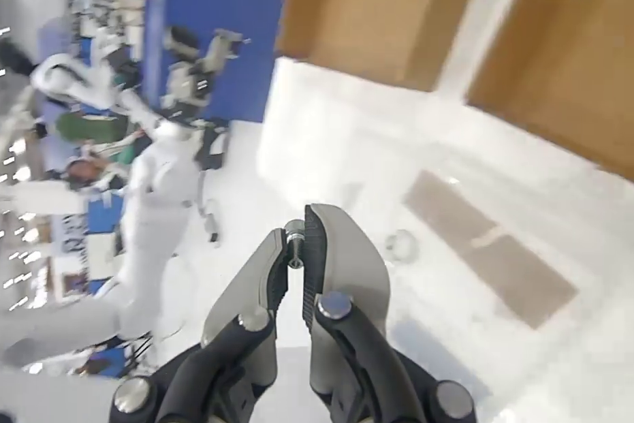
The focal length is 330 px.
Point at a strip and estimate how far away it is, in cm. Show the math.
Pixel: (487, 266)
Opposite edges: (410, 190), (556, 311)
Span in the image = √((556 − 410)² + (311 − 190)²) = 190 px
Real span ≈ 20.9 cm
Distance from the camera = focal length × real span ÷ span in the image = 330 × 20.9 ÷ 190 = 36.3 cm
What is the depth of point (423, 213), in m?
0.43
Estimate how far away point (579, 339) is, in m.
0.30
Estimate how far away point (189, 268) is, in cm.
319.7
